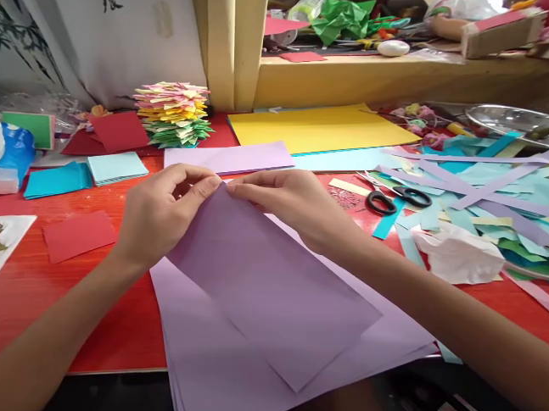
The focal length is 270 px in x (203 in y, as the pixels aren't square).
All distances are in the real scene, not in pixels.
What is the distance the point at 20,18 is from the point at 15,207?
405 millimetres

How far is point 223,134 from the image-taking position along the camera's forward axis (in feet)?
1.645

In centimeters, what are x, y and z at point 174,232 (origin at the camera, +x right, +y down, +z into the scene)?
(-7.6, 2.7, 19.5)

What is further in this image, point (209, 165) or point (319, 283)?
point (209, 165)

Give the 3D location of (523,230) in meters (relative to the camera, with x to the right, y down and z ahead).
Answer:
(0.271, 0.035, 0.348)

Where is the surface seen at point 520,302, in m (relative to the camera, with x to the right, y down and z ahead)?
(0.230, 0.121, 0.303)

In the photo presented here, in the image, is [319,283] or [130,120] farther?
[130,120]

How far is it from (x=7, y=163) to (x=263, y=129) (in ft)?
1.376

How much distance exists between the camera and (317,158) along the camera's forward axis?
18.04 inches

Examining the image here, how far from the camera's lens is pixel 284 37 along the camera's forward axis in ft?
1.848

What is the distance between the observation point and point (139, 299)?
9.78 inches

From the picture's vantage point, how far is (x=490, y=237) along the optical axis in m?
0.348

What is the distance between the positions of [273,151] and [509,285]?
0.353 metres

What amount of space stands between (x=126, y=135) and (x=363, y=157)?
0.398 meters

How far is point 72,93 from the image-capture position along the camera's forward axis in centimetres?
47.0

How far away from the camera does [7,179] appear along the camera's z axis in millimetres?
311

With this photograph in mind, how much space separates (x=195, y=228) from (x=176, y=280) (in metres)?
0.076

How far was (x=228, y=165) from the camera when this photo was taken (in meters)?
0.413

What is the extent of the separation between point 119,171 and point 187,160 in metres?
0.110

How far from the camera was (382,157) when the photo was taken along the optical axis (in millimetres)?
474
